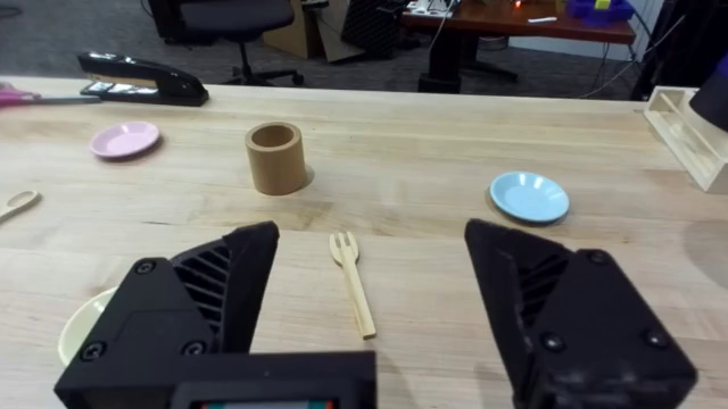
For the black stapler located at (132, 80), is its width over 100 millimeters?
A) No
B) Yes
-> A
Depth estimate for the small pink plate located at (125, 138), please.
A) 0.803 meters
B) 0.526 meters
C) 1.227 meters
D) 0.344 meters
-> B
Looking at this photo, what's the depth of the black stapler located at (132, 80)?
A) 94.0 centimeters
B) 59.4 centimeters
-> B
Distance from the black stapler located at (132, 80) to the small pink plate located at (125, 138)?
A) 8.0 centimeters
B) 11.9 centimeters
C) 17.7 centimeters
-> B
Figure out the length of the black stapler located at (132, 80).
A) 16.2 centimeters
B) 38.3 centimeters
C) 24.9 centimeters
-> A
